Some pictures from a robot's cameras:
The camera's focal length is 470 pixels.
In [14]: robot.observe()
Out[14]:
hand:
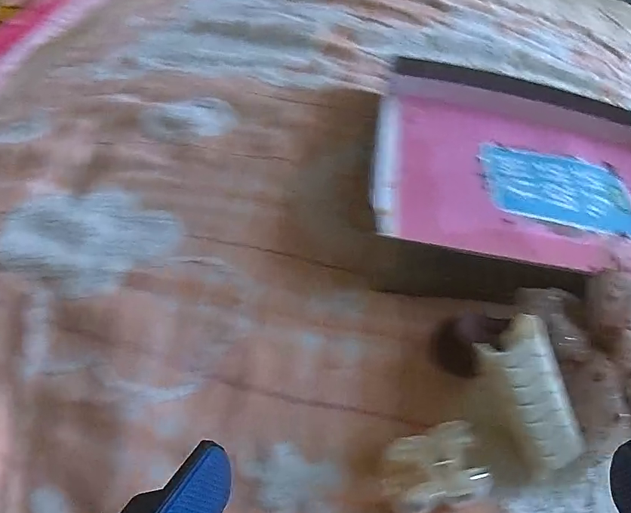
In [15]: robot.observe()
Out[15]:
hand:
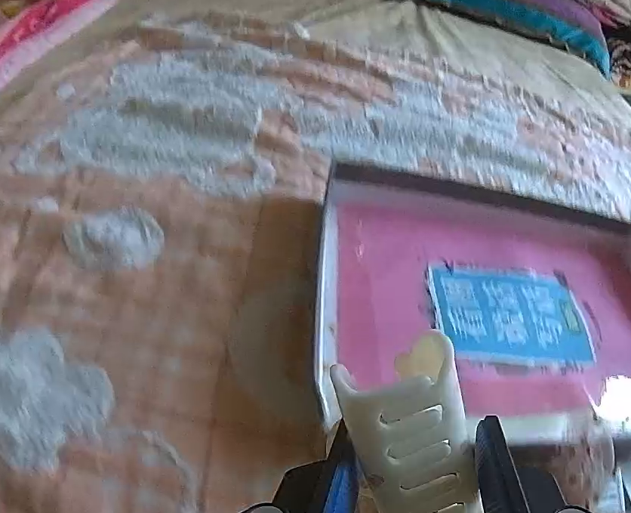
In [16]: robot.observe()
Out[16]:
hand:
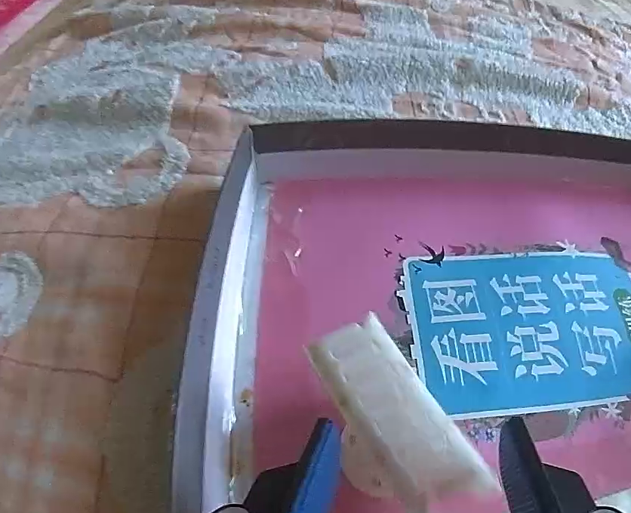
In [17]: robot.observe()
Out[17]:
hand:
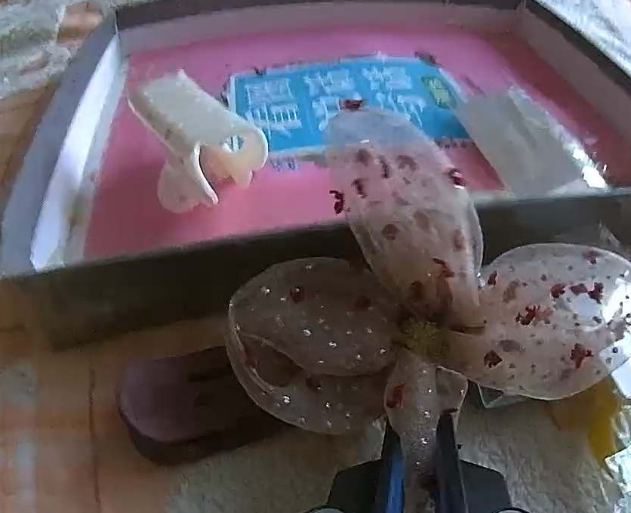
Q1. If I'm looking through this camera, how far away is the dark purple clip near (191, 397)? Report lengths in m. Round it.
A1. 0.12 meters

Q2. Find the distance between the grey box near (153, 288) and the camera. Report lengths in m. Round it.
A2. 0.14 meters

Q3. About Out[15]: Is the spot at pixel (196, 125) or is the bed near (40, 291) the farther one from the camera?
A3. the spot at pixel (196, 125)

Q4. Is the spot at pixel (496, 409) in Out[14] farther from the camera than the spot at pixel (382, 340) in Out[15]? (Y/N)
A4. N

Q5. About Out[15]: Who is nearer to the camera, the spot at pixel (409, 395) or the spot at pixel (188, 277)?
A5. the spot at pixel (409, 395)

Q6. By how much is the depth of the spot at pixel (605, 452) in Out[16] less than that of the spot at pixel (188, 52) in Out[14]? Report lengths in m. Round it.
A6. 0.29 meters

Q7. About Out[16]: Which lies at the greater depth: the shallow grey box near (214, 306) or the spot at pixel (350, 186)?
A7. the spot at pixel (350, 186)

